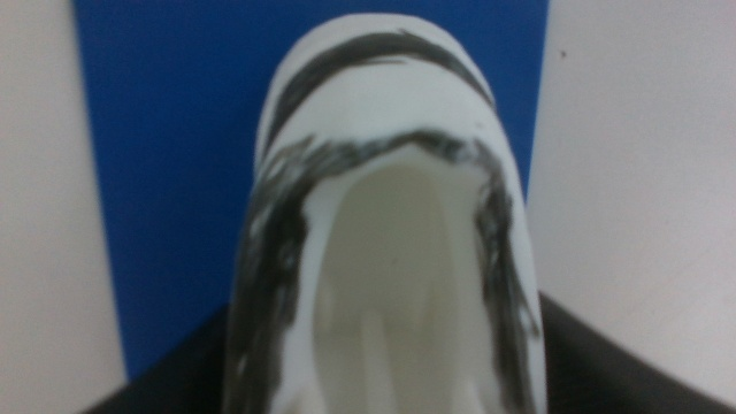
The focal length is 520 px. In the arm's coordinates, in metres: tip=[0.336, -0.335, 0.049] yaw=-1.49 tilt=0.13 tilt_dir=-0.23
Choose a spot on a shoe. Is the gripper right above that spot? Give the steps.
Shoe: pixel (384, 326)
Where the gripper would land: (385, 342)
Offset right in the picture ≈ 0.000 m
Offset up in the picture ≈ 0.007 m
Picture right, in the arm's axes = (cos(yaw), sin(yaw)) = (cos(-1.49), sin(-1.49)) = (0.081, -0.997)
Picture up, in the arm's axes = (-sin(yaw), cos(yaw)) = (0.997, 0.081)
Move = offset right × picture right + offset up × picture up = 0.000 × (0.081, -0.997) + 0.007 × (0.997, 0.081) = (0.007, 0.001) m
Target = tip + move = (0.336, -0.335) + (0.007, 0.001) = (0.343, -0.334) m
Length of the move = √(0.007² + 0.001²) = 0.007 m
Lined up (within 0.02 m)? 0.007 < 0.02, so yes
